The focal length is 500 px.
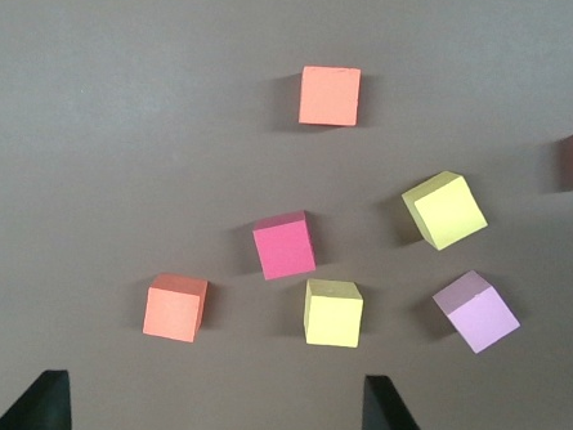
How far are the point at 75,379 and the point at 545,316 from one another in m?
0.619

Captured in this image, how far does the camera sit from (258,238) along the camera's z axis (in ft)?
1.857

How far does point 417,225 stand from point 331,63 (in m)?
0.218

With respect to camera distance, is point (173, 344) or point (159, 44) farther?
point (173, 344)

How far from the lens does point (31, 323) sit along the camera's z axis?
2.112ft

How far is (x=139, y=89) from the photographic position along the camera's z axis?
0.589 metres

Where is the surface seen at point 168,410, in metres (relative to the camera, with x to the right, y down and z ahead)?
(-0.162, 0.266, 0.670)

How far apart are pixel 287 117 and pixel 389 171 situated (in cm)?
13.9

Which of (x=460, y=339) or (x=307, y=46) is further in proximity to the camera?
(x=460, y=339)

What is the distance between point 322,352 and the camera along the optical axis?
0.656m

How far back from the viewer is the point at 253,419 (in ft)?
2.208

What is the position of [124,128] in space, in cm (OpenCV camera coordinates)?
(-19.9, -10.7, 59.8)

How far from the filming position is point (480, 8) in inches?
22.81

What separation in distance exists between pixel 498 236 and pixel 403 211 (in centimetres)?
12.0

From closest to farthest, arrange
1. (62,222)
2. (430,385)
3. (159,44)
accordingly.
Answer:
(159,44) < (62,222) < (430,385)

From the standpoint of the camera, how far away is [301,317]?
0.646m

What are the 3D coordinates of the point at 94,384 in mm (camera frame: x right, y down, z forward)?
(-262, 231, 661)

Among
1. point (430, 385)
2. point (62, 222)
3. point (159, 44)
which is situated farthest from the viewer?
point (430, 385)

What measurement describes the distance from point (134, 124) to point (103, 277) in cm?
20.2

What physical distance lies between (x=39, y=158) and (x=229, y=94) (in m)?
0.253

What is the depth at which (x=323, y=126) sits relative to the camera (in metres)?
0.602

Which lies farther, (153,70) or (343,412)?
(343,412)

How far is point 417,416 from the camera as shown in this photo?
0.674m
